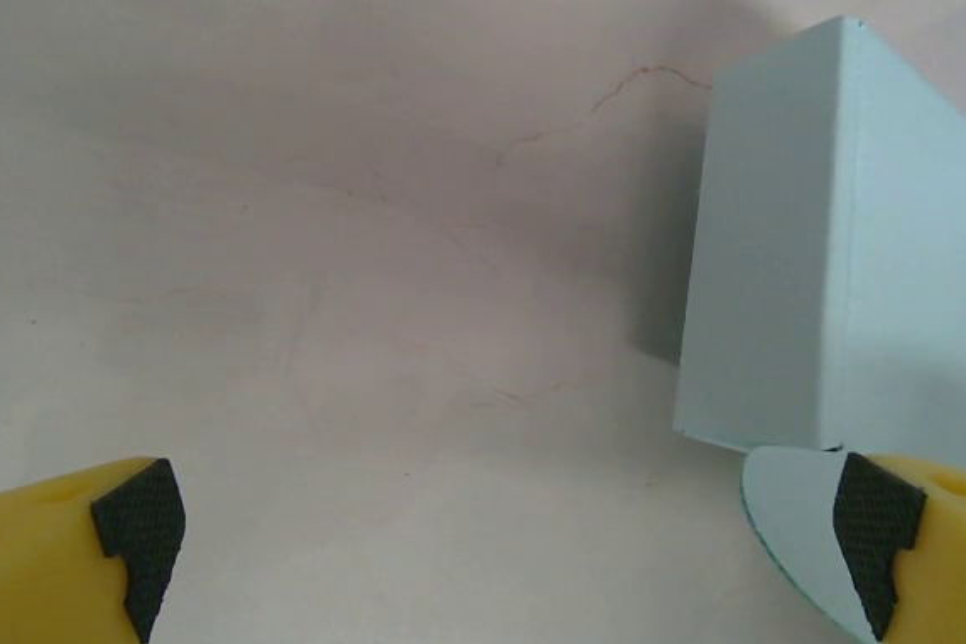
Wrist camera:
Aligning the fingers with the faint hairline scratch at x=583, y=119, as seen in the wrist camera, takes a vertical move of 0.018 m up.
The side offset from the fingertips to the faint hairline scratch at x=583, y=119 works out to 0.024 m right.
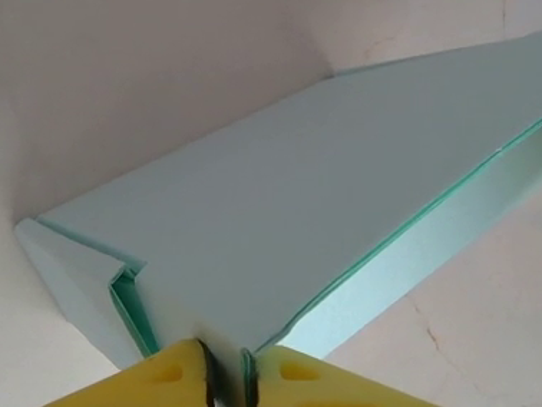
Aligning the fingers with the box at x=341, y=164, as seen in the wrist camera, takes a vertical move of 0.011 m up.
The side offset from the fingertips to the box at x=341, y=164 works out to 0.026 m right.
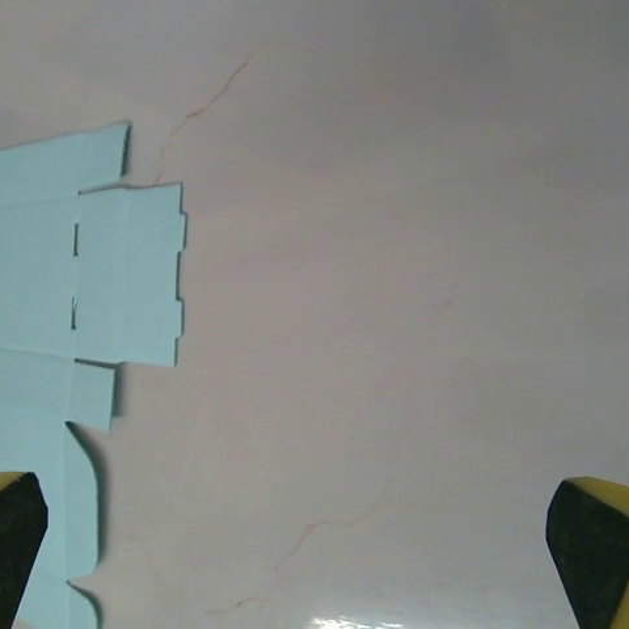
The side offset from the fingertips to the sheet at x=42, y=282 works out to 0.165 m left.
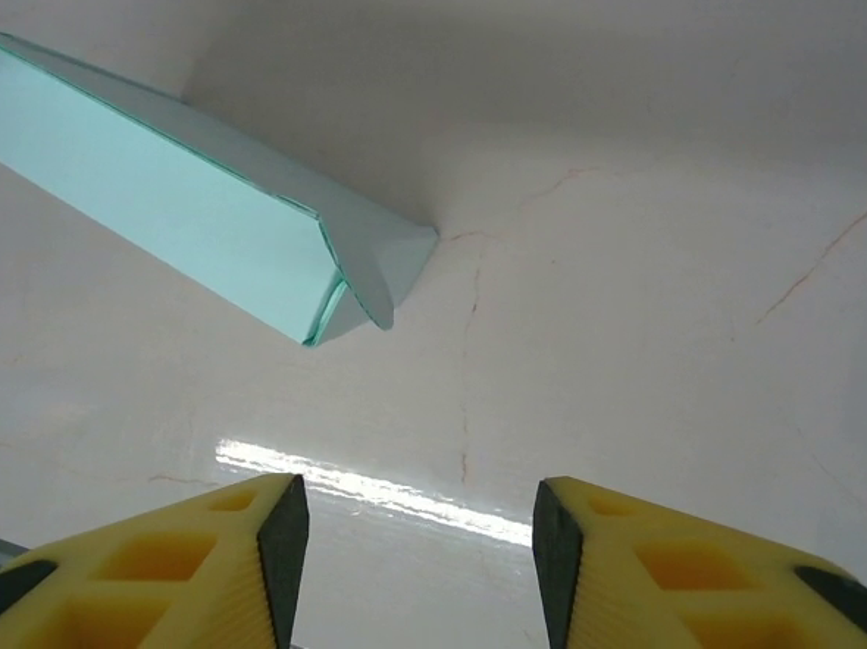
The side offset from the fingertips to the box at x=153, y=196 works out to 0.088 m left.
